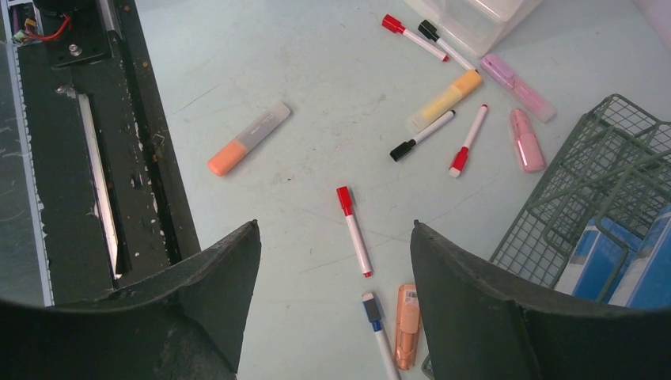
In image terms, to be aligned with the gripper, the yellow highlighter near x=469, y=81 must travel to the left.
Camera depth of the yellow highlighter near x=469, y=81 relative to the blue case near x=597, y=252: farther.
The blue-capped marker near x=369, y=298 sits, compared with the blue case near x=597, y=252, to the left in the photo.
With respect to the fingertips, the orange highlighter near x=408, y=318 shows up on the right side of the frame.
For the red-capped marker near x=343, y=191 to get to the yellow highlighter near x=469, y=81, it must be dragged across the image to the right.
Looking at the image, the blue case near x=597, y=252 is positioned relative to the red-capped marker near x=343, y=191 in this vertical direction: down.
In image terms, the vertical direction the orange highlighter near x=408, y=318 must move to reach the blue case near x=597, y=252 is up.
